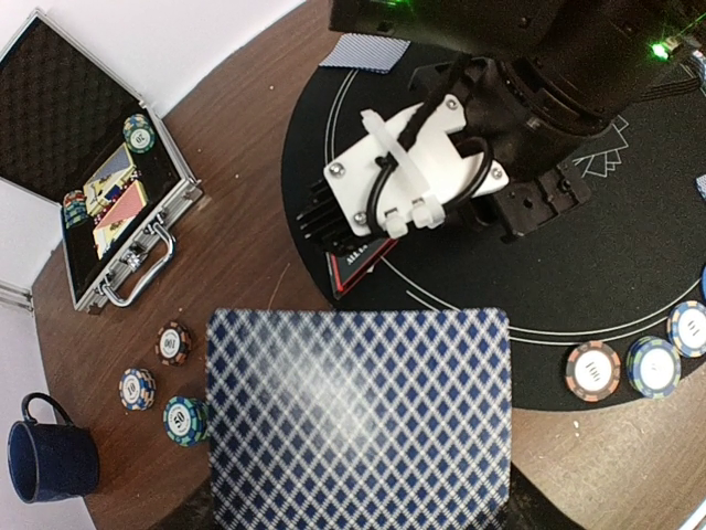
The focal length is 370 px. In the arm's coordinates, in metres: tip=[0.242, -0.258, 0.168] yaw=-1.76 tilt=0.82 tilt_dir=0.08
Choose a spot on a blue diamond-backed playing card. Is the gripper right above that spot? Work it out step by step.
Blue diamond-backed playing card: at (359, 414)
Going straight down, the gripper lands at: (366, 468)
Offset right in the picture ≈ 0.008 m
Offset up in the picture ≈ 0.016 m
Picture right, in the arm's axes = (cos(yaw), sin(yaw)) = (cos(-1.76), sin(-1.76)) = (-0.188, -0.982)
Picture up, in the arm's axes = (-sin(yaw), cos(yaw)) = (0.982, -0.188)
Move = offset right × picture right + offset up × picture up = 0.008 × (-0.188, -0.982) + 0.016 × (0.982, -0.188) = (0.014, -0.011) m
Target = tip + move = (0.242, -0.258) + (0.014, -0.011) = (0.256, -0.269) m
Distance to move = √(0.014² + (-0.011)²) = 0.018 m
Lined up (within 0.02 m)? 0.018 < 0.02, so yes
